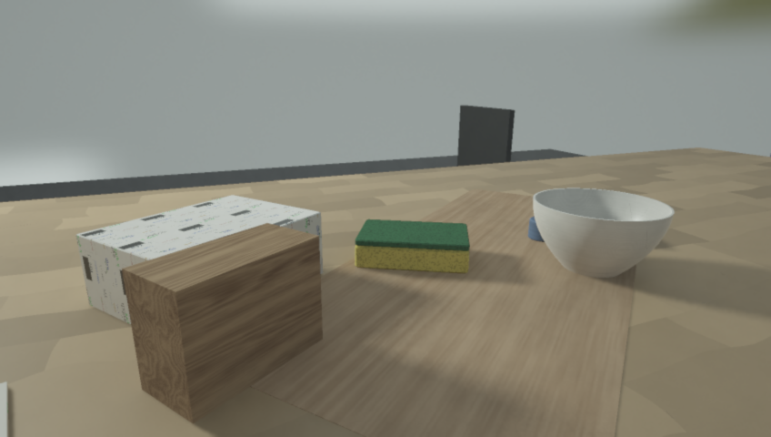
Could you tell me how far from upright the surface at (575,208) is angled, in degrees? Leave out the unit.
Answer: 19
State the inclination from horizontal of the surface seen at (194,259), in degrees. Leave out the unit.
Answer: 0
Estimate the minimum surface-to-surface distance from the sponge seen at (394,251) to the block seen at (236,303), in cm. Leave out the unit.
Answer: 11.5
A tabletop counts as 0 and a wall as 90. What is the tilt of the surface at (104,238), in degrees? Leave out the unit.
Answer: 1
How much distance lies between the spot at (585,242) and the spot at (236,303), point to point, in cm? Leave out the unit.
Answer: 29.5
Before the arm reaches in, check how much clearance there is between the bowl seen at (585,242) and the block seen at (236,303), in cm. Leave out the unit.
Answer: 22.2
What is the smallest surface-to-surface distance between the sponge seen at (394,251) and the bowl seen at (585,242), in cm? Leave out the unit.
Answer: 6.6
